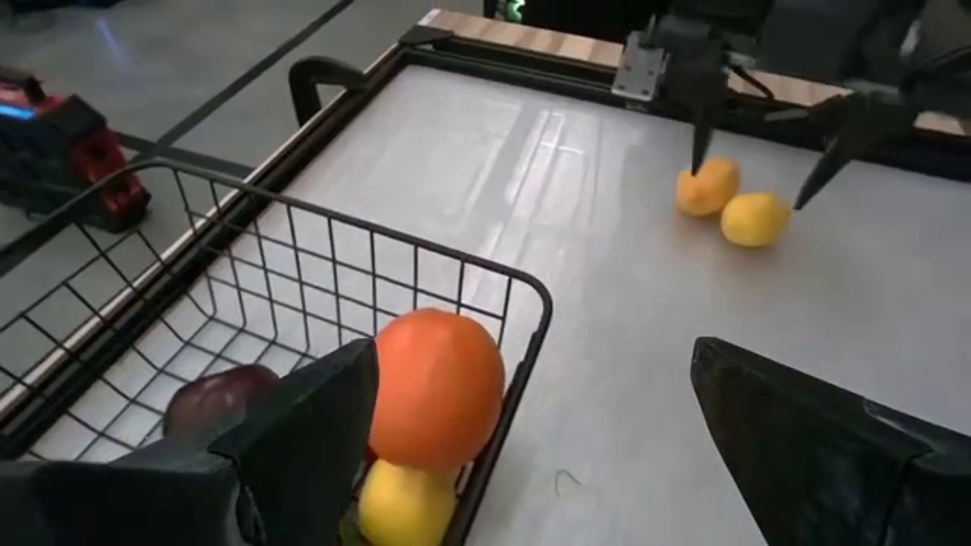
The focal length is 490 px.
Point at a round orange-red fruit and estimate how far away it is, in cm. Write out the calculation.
Position in the image: (440, 358)
Endpoints: (433, 468), (443, 312)
Span in the image = √((443 − 433)² + (468 − 312)²) = 156 px
Actual span ≈ 7.1 cm
Distance = focal length × actual span / span in the image = 490 × 7.1 / 156 = 22.3 cm
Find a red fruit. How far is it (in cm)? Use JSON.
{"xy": [220, 393], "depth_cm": 26.8}
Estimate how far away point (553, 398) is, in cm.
35.1
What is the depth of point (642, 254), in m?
0.451
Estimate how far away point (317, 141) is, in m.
0.526
